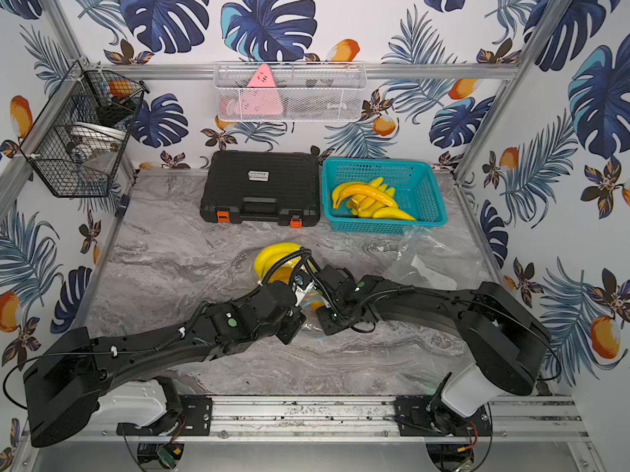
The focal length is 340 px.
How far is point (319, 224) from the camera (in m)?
1.094
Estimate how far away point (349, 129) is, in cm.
114.2
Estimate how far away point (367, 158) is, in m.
1.244
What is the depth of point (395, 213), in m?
1.049
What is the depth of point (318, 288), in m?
0.736
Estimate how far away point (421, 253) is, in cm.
104.1
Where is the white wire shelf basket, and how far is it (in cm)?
(325, 95), 96.0 cm
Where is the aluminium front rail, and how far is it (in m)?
(240, 419), 0.774 m
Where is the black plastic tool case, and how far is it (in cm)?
(239, 188), 110.2 cm
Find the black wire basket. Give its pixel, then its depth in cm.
(95, 114), 94.9 cm
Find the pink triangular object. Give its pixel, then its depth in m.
(259, 98), 0.885 m
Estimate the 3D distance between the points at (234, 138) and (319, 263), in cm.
51.3
